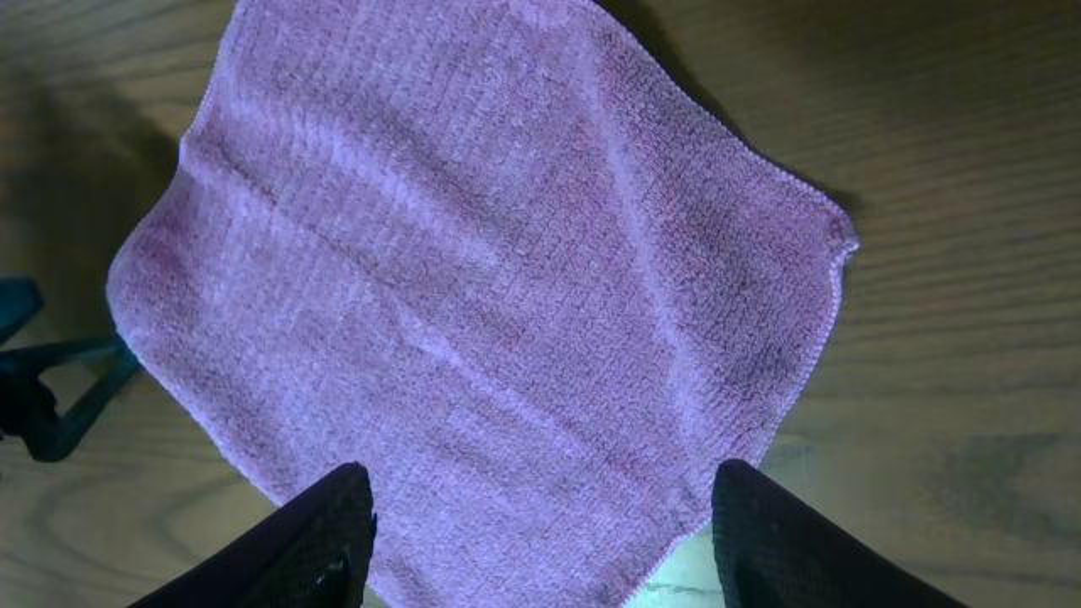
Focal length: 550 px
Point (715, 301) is zero centimetres above the tabletop.
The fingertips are fourteen centimetres off the tabletop.
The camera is twenty-two centimetres above the tabletop.
